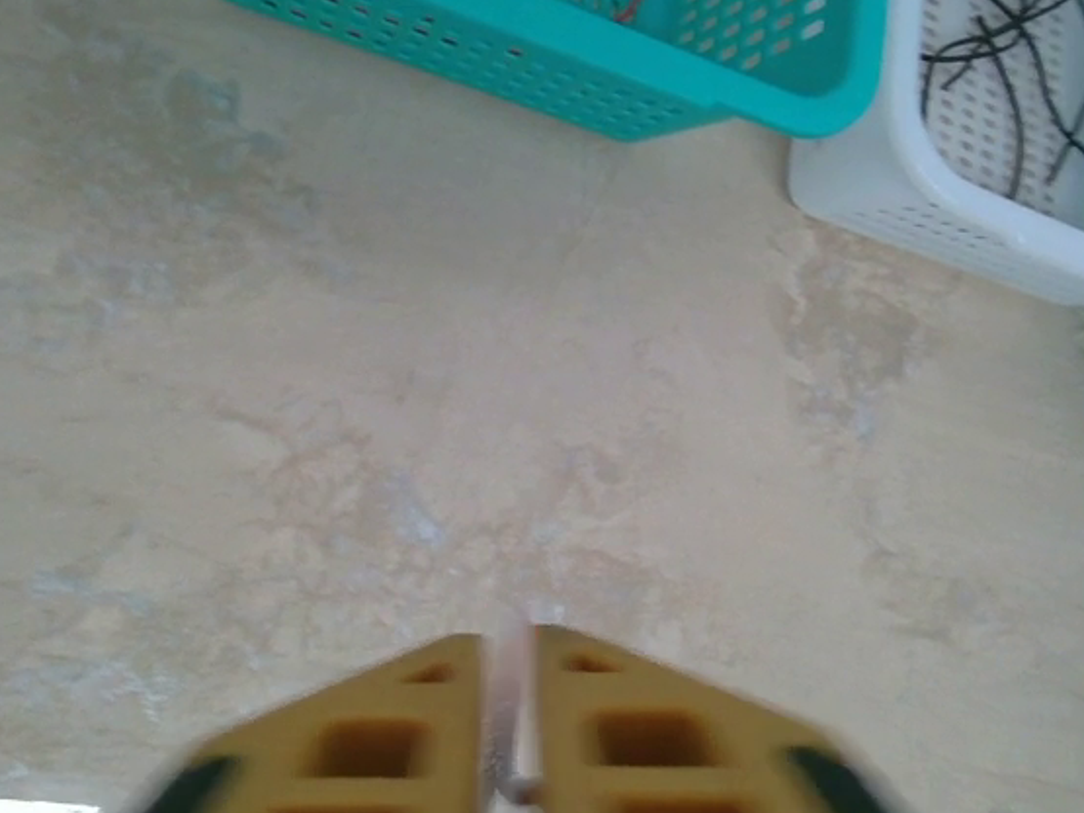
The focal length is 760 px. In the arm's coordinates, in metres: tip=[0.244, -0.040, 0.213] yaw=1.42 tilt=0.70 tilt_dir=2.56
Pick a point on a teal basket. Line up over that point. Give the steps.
Teal basket: at (758, 26)
Spot straight below the gripper: (321, 561)
Offset right in the image ~ 0.153 m
Offset up in the image ~ 0.207 m
Image right, in the arm's axes = (cos(yaw), sin(yaw)) = (cos(1.42), sin(1.42)) = (0.150, 0.989)
Image up, in the arm's axes = (-sin(yaw), cos(yaw)) = (-0.989, 0.150)
Move = offset right * image right + offset up * image up = 0.153 * (0.150, 0.989) + 0.207 * (-0.989, 0.150) = (-0.182, 0.182) m
New position = tip + move = (0.244, -0.040) + (-0.182, 0.182) = (0.062, 0.142) m
Distance to move = sqrt((-0.182)**2 + 0.182**2) = 0.257 m
Lined up to begin with (within 0.02 m)? 0.257 >= 0.02, so no
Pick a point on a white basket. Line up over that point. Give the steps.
White basket: at (909, 184)
Spot straight below the gripper: (321, 561)
Offset right in the image ~ 0.187 m
Offset up in the image ~ 0.133 m
Image right, in the arm's axes = (cos(yaw), sin(yaw)) = (cos(1.42), sin(1.42)) = (0.150, 0.989)
Image up, in the arm's axes = (-sin(yaw), cos(yaw)) = (-0.989, 0.150)
Move = offset right * image right + offset up * image up = 0.187 * (0.150, 0.989) + 0.133 * (-0.989, 0.150) = (-0.103, 0.205) m
New position = tip + move = (0.244, -0.040) + (-0.103, 0.205) = (0.141, 0.165) m
Distance to move = sqrt((-0.103)**2 + 0.205**2) = 0.229 m
Lined up to begin with (within 0.02 m)? 0.229 >= 0.02, so no
